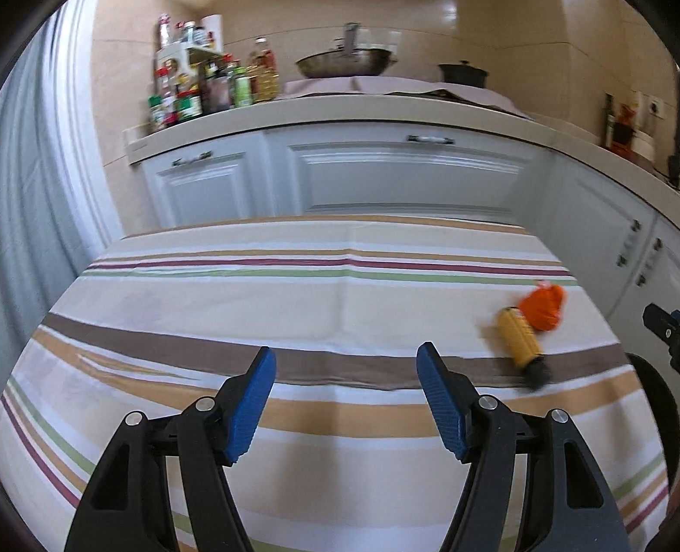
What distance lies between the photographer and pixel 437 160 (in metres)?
0.591

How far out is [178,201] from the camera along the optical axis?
62.6 cm

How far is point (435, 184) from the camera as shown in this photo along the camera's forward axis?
632 mm

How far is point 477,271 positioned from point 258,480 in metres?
0.275

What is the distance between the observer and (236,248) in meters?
0.316

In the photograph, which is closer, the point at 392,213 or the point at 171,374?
the point at 171,374

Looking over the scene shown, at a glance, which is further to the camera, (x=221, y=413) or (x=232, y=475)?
(x=232, y=475)

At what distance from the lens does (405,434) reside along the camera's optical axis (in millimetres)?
135

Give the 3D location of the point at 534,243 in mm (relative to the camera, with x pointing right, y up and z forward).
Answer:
(283, 50, 311)

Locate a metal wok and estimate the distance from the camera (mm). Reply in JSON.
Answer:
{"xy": [346, 65], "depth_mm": 588}

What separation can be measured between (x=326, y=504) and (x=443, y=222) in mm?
358

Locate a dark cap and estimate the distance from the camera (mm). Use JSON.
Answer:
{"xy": [535, 373], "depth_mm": 140}

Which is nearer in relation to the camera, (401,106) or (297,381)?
(297,381)

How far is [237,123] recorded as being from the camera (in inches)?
20.26

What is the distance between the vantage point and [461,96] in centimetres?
50.8

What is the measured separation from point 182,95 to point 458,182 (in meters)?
0.783

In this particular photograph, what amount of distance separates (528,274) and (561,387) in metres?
0.152

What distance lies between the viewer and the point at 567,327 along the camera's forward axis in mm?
183

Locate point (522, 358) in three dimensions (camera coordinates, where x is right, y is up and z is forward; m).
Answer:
(0.131, -0.058, 0.151)
